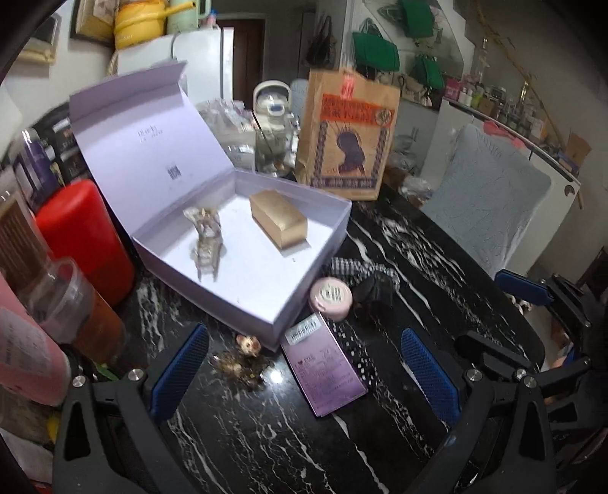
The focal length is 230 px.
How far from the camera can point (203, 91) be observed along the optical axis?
743mm

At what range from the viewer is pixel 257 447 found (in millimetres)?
157

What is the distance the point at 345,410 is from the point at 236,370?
113 millimetres

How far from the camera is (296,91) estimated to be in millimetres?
789

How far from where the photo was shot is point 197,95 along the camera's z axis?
2.443 feet

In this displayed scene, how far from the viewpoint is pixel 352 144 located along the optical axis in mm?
362

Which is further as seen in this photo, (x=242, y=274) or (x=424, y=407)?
(x=242, y=274)

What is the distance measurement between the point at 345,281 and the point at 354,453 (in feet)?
0.66

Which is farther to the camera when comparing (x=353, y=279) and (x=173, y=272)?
(x=353, y=279)

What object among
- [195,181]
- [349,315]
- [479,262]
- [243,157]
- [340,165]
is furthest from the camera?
[479,262]

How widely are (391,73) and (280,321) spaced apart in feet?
8.13

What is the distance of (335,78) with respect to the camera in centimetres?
27.1

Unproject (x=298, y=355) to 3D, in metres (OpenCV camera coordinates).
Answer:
(-0.004, 0.093, 0.210)

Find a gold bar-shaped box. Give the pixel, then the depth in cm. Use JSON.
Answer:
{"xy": [277, 219], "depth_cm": 31.6}

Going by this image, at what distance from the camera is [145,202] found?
262 millimetres

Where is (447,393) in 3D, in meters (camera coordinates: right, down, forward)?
(0.052, 0.048, 0.061)

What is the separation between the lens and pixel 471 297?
29.4 cm

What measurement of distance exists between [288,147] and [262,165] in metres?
0.08
